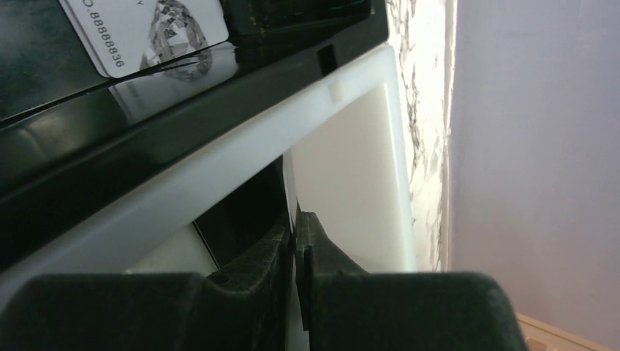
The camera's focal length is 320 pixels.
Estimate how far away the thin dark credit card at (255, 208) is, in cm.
15.0
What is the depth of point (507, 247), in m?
0.417
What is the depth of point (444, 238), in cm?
44.9
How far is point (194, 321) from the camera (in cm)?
3.4
